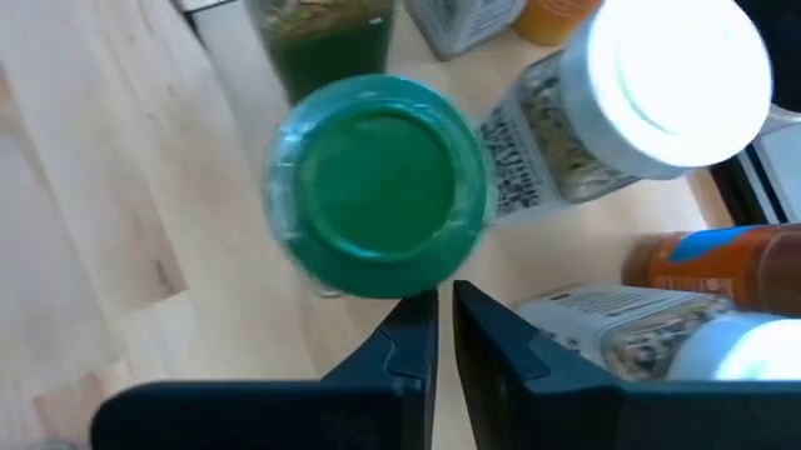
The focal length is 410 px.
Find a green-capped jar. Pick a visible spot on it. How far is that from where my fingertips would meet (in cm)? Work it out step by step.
Where the fingertips would meet: pixel (447, 295), depth ≈ 10.9 cm
Green-capped jar: pixel (374, 188), depth ≈ 7.6 cm
Ahead = object depth - fingertip depth = 7.6 - 10.9 = -3.3 cm
Right of the fingertips ≈ -1.7 cm
Down from the fingertips ≈ -2.6 cm
Straight-line distance = √(ahead² + right² + down²) = √((-3.3)² + (-1.7)² + (-2.6)²) = 4.5 cm
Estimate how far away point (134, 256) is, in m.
0.211
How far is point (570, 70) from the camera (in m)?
0.092
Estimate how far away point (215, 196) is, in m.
0.218
